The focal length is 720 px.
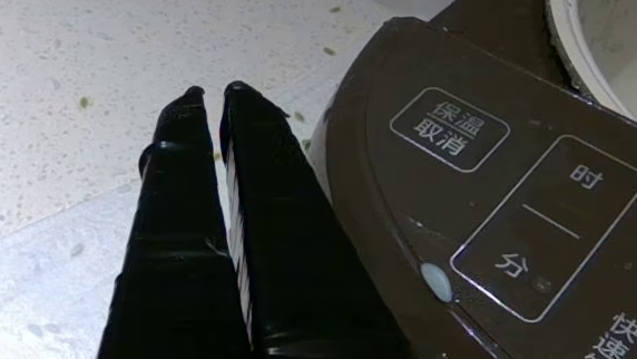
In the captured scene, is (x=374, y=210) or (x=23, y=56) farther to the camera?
(x=23, y=56)

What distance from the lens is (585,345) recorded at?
0.138 meters

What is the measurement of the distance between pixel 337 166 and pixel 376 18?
369 millimetres

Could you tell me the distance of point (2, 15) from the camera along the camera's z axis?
1.511 feet

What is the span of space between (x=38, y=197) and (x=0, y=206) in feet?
0.067

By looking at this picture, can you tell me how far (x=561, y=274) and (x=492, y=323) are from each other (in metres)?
0.018

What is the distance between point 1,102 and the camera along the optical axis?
408mm

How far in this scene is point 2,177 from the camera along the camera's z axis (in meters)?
0.372

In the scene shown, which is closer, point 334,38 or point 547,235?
point 547,235

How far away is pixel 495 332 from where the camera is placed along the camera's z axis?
5.44 inches

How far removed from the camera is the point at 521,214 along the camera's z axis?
15.6cm

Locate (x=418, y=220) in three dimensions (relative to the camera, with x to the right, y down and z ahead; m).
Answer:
(0.019, 0.008, 0.153)

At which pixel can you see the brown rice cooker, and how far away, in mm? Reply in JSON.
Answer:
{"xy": [567, 272], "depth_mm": 148}

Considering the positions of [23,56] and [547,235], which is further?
[23,56]

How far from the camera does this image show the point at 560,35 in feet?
0.817

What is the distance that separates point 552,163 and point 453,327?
0.047 metres

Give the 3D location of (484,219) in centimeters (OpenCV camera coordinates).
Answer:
(3.2, 0.8, 15.5)

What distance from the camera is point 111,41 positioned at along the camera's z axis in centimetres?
45.9
